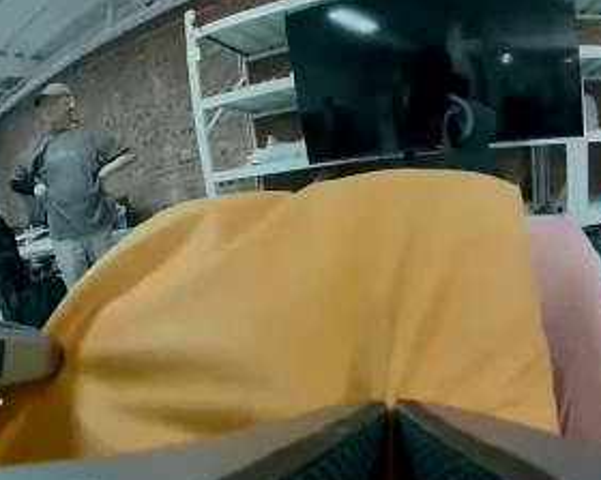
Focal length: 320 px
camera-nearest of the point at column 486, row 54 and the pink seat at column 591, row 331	pink seat at column 591, row 331
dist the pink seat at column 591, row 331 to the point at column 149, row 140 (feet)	10
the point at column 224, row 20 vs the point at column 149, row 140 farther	point at column 149, row 140
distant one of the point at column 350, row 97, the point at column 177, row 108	point at column 177, row 108
